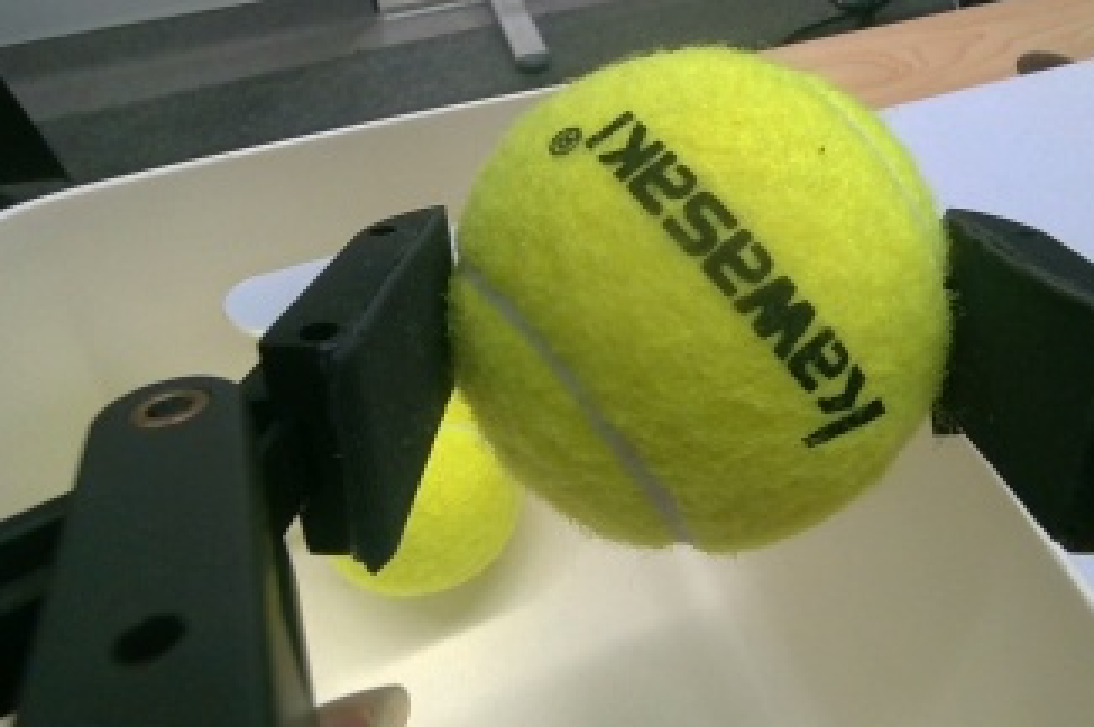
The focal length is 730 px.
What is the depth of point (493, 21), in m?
1.65
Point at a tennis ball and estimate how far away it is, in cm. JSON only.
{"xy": [698, 301], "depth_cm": 8.8}
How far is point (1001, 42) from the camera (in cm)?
50.8
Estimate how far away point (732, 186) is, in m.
0.09
